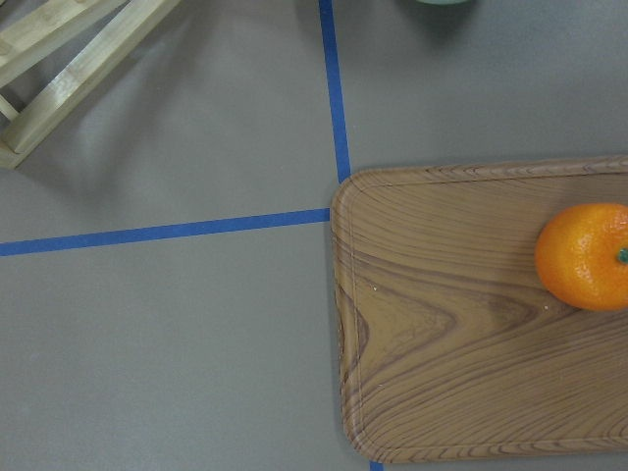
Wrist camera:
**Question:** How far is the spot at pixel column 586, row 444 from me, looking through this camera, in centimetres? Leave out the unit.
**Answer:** 33.2

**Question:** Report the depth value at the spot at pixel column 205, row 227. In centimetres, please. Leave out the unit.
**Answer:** 35.0

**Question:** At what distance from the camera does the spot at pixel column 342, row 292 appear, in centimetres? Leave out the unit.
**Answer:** 34.0

